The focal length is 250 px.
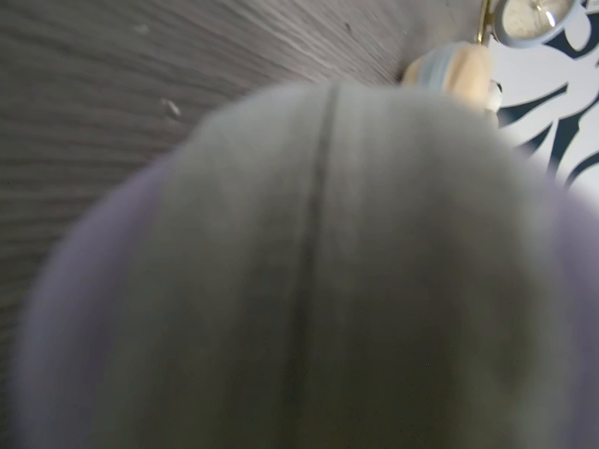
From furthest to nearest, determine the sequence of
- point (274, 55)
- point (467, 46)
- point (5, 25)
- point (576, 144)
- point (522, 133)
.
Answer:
point (522, 133)
point (576, 144)
point (467, 46)
point (274, 55)
point (5, 25)

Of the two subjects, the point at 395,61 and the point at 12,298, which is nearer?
the point at 12,298

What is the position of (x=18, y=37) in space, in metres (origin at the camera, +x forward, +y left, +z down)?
(0.038, 0.046, -0.028)

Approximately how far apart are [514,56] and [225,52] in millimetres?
691

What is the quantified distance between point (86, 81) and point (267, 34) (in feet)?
0.17

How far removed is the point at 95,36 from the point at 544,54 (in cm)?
72.4

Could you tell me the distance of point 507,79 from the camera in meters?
0.52

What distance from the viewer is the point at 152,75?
0.05 meters

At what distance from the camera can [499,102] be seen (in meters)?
0.42

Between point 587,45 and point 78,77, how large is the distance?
0.74 metres

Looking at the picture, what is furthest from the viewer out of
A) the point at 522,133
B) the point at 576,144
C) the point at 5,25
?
the point at 522,133

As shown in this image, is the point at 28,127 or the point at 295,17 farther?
the point at 295,17

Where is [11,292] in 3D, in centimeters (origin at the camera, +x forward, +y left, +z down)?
(4.6, 5.4, 1.2)

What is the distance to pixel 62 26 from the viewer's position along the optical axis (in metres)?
0.04

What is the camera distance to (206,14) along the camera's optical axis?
5.9 centimetres

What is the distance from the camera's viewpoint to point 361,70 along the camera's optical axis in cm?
12.0

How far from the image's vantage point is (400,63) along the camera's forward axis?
156 mm

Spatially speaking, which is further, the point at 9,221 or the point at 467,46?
the point at 467,46

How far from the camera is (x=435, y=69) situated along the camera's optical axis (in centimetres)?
15.0

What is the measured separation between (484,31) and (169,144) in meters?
0.49

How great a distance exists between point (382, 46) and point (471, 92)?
62 mm

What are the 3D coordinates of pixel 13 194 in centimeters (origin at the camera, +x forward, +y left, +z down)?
(4.1, 5.0, -0.5)

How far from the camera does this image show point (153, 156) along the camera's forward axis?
0.06 meters
